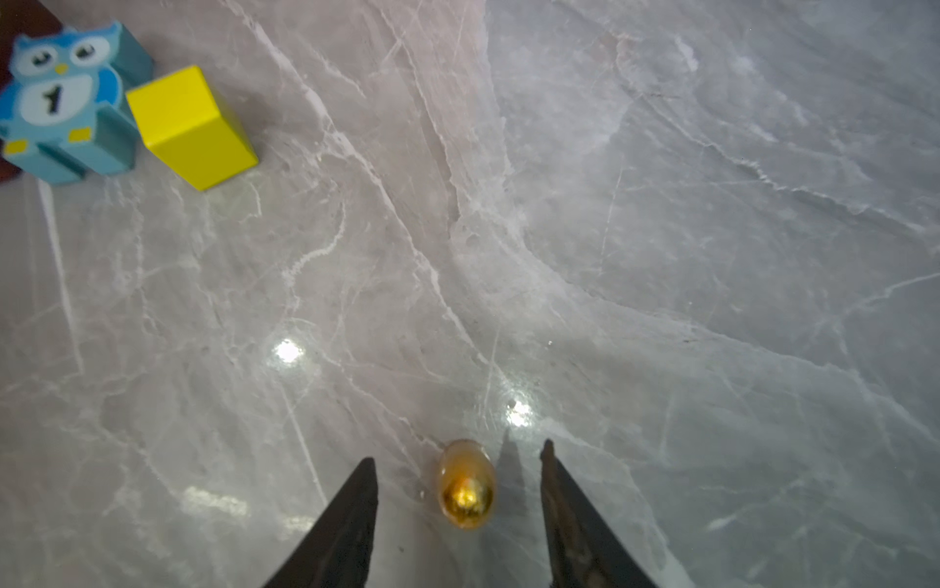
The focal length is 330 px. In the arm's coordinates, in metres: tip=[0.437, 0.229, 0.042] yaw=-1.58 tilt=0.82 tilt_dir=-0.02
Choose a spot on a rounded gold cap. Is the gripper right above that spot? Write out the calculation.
Rounded gold cap: pixel (465, 484)
Where the gripper would land: (461, 475)
Error right in the image ≈ 0.001 m
Error up in the image ≈ -0.001 m
Image right, in the arm's axes = (cos(yaw), sin(yaw)) = (cos(-1.58), sin(-1.58)) = (-0.009, -1.000)
Image up, in the arm's axes = (-sin(yaw), cos(yaw)) = (1.000, -0.009)
Move = error right × image right + error up × image up = 0.001 × (-0.009, -1.000) + (-0.001) × (1.000, -0.009) = (-0.001, -0.001) m
Goal = tip + move = (0.437, 0.229) + (-0.001, -0.001) = (0.436, 0.228) m
Length of the move = √((-0.001)² + (-0.001)²) = 0.001 m
Lined up (within 0.02 m)? 0.001 < 0.02, so yes
